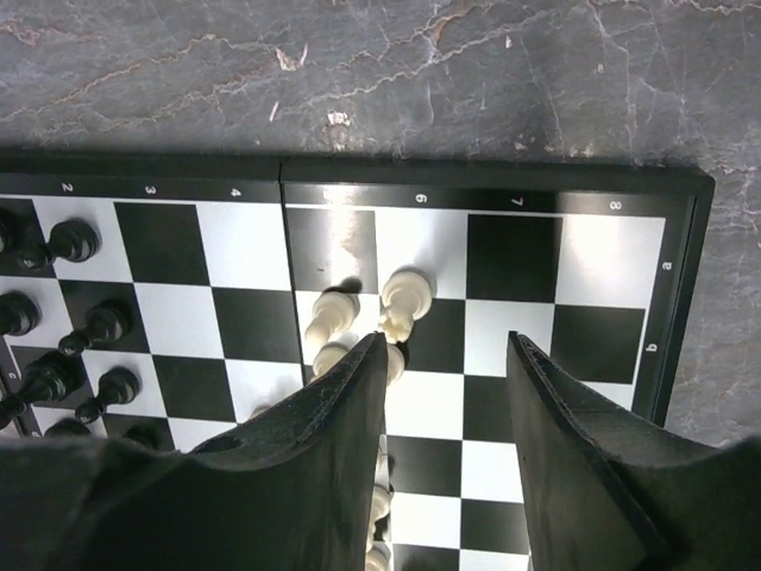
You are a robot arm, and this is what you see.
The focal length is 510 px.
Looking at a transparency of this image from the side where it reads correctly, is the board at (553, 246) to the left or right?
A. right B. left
A.

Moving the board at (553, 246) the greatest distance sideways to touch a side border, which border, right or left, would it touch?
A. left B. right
A.

